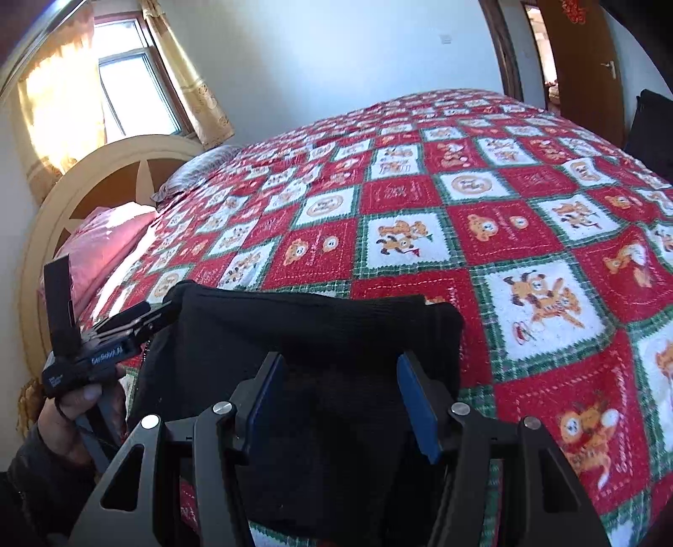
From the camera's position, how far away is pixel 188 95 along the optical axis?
1.279 meters

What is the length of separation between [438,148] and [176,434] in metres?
0.490

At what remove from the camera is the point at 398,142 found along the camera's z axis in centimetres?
44.3

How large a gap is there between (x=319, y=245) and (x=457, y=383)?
195mm

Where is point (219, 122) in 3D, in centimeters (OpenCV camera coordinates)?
(-91.9, -128.1, 152.3)

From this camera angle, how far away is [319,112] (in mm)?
1912

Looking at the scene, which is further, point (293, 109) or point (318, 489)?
point (293, 109)

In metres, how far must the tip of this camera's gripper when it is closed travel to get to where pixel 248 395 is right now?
0.057

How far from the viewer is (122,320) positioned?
0.725 ft

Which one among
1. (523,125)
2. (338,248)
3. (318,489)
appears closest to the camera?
(318,489)

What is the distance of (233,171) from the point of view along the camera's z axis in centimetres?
85.1

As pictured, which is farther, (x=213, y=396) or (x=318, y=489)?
(x=213, y=396)

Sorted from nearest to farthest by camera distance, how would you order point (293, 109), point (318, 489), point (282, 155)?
point (318, 489) < point (282, 155) < point (293, 109)

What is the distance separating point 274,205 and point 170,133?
1.895m

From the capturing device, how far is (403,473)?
0.105 metres

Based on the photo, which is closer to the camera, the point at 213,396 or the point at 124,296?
the point at 213,396

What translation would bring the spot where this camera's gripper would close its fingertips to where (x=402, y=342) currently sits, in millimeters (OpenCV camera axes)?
(32, -9, 2)

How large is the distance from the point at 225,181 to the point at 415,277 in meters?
0.773

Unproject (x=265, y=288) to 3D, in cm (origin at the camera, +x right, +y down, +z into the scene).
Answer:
(-7.3, -0.1, 24.9)

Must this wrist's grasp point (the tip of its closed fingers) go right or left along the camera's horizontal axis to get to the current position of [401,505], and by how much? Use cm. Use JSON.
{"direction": "right", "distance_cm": 3.0}

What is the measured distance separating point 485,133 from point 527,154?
14.4 cm

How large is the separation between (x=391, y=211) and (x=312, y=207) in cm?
12.4

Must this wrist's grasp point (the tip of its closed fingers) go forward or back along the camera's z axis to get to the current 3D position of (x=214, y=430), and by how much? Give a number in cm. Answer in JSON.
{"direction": "back", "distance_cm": 6.8}

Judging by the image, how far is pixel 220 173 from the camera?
973mm

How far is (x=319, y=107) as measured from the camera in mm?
1872

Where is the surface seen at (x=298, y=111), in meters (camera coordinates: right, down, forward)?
(-0.367, -1.611, 1.913)

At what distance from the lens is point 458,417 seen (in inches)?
2.63
